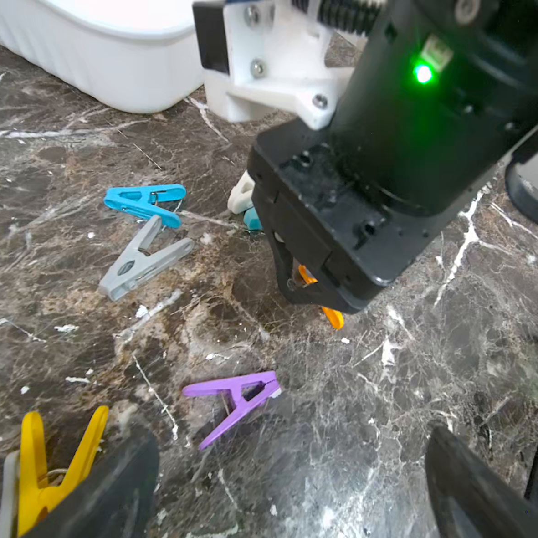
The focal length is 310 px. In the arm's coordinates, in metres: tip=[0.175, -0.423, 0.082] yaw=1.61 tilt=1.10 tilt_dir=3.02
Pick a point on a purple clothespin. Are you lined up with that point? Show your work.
Purple clothespin: pixel (234, 402)
Going straight down, the gripper lands at: (247, 465)
Gap right in the picture ≈ -0.011 m
Gap up in the picture ≈ 0.024 m
Picture right, in the arm's axes = (cos(yaw), sin(yaw)) = (cos(1.61), sin(1.61)) = (-0.039, 0.999)
Picture up, in the arm's axes = (-sin(yaw), cos(yaw)) = (-0.999, -0.039)
Move = gap right × picture right + gap up × picture up = -0.011 × (-0.039, 0.999) + 0.024 × (-0.999, -0.039) = (-0.024, -0.012) m
Goal = tip + move = (0.175, -0.423) + (-0.024, -0.012) = (0.151, -0.435) m
Length of the move = √((-0.024)² + (-0.012)²) = 0.027 m
Lined up (within 0.02 m)? 0.027 ≥ 0.02, so no
